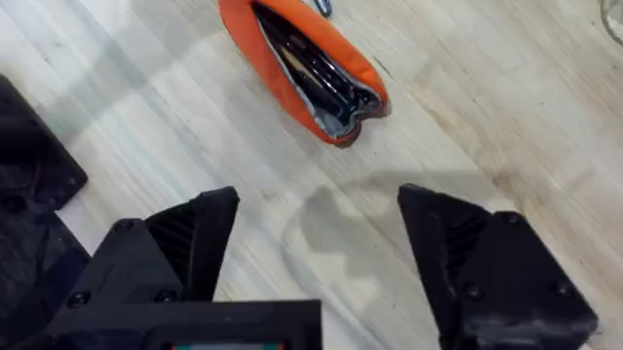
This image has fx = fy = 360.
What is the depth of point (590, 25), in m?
0.39
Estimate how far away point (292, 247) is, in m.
0.44
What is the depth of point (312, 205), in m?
0.43
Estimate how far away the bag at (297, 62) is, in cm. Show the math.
Physical size ≈ 9.4 cm
Edge pixels: (270, 90), (333, 27)
Apparent size = √((333 - 270)² + (90 - 27)²) = 89 px
Distance from the camera = focal length × physical size / apparent size = 360 × 9.4 / 89 = 38.0 cm
